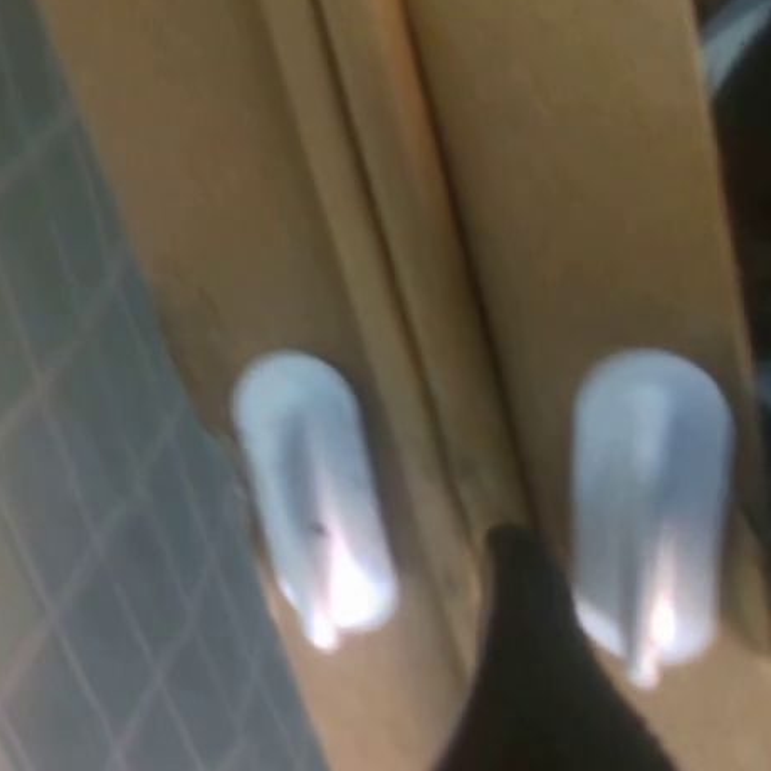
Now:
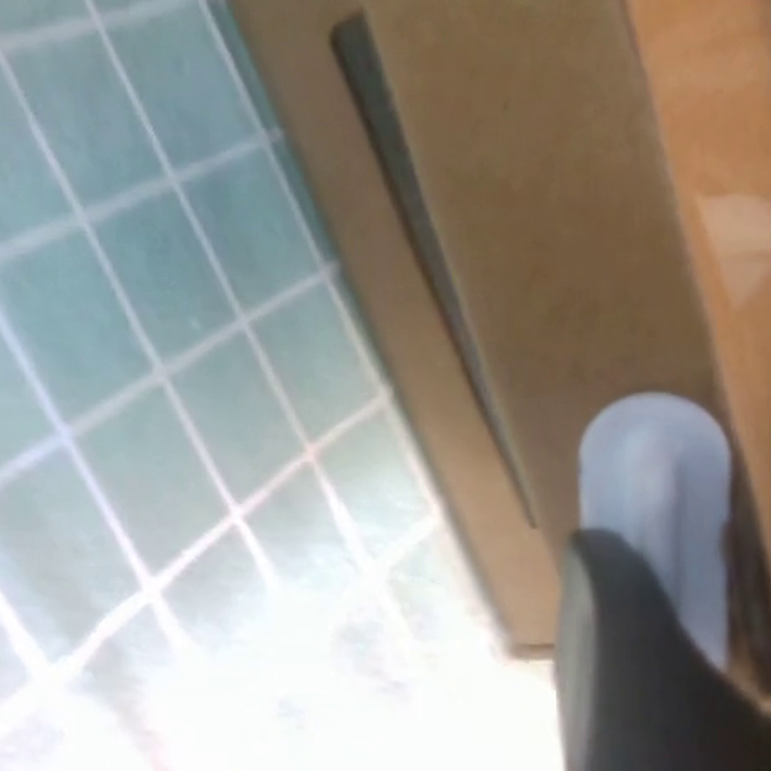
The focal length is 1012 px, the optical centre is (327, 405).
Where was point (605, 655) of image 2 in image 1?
on the gripper
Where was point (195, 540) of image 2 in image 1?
out of view
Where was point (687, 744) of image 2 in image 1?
on the gripper
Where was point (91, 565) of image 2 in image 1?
out of view
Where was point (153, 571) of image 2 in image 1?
out of view
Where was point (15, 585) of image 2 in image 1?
out of view
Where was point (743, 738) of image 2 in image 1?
on the gripper
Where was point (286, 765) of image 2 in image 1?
out of view
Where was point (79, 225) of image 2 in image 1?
out of view
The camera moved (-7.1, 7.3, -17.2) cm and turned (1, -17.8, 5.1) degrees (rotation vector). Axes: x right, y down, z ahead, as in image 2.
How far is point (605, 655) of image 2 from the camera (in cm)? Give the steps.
Same point in image 1: it moves with the camera, so can't triangulate
Estimated depth: about 8.4 cm
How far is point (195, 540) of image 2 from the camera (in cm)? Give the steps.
Same point in image 1: out of view, so can't triangulate
Estimated depth: about 30.0 cm
